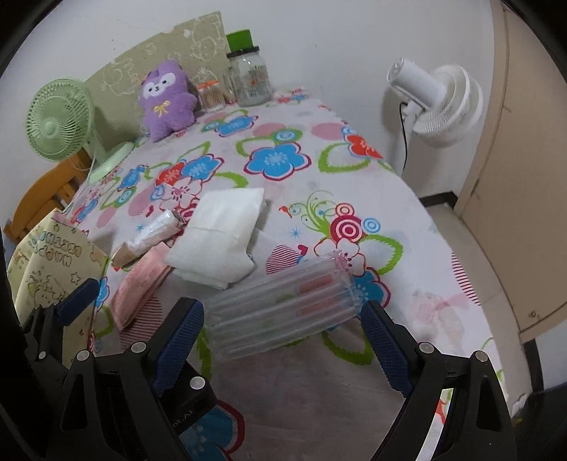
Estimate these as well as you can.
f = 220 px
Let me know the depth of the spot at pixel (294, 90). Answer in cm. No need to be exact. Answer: 46 cm
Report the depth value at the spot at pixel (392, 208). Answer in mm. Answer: 184 mm
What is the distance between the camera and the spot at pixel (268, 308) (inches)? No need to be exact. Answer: 6 in
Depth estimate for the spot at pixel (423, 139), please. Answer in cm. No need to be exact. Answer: 48 cm
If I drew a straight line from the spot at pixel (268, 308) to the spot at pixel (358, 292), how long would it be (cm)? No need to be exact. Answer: 7 cm
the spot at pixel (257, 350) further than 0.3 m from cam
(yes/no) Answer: No
